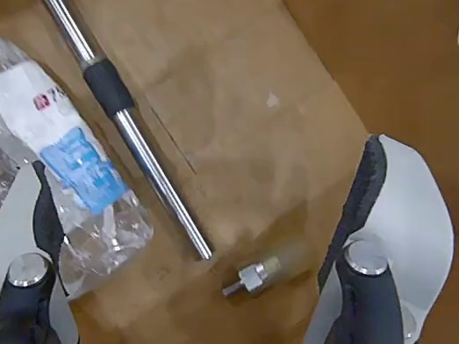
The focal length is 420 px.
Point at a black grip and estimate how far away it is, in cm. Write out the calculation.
Position in the image: (102, 77)
Edges: (94, 63), (121, 110)
Size in pixels = √((121 − 94)² + (110 − 63)²) = 54 px
Physical size ≈ 3.2 cm
Distance from the camera = focal length × physical size ÷ size in pixels = 420 × 3.2 ÷ 54 = 24.9 cm
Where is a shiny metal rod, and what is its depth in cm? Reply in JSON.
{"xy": [78, 39], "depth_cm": 25.4}
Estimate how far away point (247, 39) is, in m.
0.277
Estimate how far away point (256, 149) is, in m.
0.280
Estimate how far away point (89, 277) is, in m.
0.227
